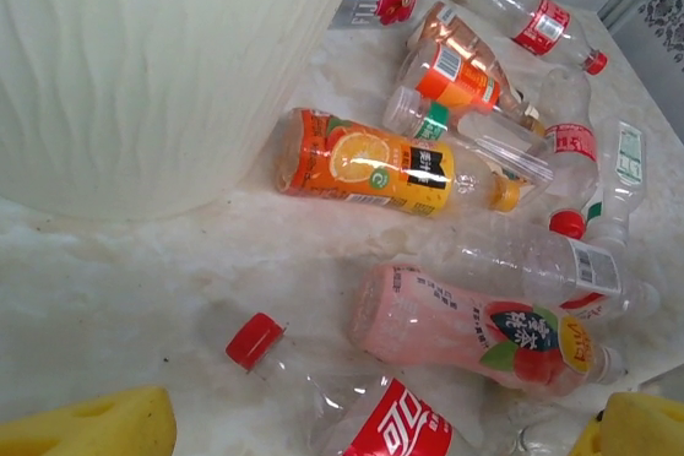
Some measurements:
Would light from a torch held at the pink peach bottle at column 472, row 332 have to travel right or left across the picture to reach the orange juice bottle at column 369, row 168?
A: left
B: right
A
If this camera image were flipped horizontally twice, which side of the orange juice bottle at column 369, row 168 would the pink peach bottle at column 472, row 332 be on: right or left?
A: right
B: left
A
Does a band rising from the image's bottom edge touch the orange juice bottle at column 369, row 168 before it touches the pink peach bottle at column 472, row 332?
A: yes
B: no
B
